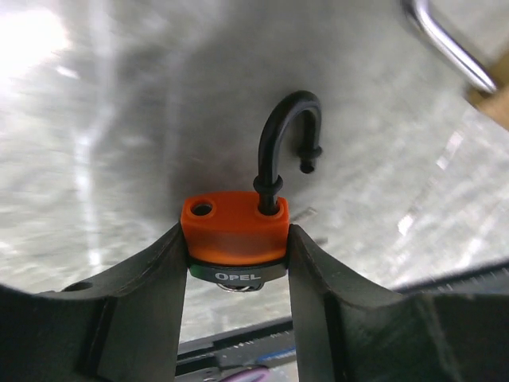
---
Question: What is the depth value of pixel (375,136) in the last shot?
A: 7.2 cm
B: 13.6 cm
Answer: B

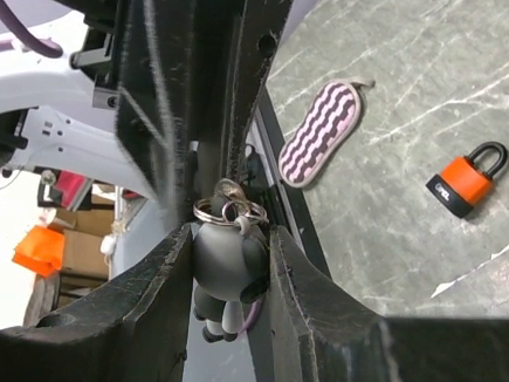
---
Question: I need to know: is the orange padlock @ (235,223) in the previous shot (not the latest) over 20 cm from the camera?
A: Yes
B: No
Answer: B

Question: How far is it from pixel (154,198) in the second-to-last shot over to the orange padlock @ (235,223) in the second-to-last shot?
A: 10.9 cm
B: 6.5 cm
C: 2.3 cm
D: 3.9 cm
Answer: D

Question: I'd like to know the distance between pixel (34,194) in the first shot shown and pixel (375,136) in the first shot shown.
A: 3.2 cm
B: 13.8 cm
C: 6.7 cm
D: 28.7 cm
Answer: B

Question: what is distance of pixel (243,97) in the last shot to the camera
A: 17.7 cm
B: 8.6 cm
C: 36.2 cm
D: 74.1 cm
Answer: A

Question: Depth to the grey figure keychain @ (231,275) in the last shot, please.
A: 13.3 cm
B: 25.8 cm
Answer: A

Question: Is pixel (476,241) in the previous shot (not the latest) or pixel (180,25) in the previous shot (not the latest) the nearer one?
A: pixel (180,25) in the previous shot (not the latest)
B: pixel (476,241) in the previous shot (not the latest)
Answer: A

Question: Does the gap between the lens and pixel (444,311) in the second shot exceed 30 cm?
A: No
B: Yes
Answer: B

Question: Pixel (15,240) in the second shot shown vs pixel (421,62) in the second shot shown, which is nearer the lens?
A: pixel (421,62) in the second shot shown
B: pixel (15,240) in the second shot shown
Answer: A

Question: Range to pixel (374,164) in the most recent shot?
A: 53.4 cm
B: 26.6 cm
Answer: A

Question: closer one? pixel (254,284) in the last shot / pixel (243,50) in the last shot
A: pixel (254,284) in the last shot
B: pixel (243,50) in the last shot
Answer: A

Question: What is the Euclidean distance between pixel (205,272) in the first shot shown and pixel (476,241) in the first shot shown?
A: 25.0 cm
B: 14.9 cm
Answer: A

